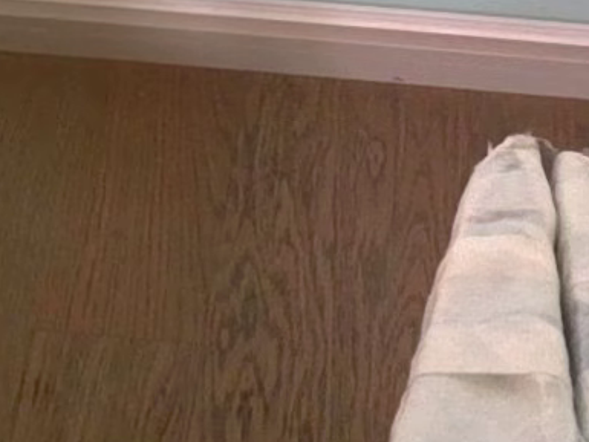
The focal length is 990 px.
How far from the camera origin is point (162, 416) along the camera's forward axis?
2.473ft

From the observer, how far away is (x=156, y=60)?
0.84 m

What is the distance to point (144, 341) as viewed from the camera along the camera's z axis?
773 millimetres

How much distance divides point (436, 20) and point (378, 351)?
25.6cm

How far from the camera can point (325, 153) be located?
0.80m

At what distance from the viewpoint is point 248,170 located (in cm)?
80.6

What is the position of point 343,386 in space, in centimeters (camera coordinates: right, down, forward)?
(3.9, 12.4, 74.5)

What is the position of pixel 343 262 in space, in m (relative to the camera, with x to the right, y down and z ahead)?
(0.041, 0.033, 0.774)

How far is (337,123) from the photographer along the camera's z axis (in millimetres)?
811

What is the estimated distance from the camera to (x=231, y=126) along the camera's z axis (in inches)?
32.31

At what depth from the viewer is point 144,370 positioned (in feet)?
2.51

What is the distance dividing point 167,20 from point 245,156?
0.12 meters

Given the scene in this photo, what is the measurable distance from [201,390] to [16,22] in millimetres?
325

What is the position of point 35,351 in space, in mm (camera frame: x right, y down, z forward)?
(-190, 98, 782)

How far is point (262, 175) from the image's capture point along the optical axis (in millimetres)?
804
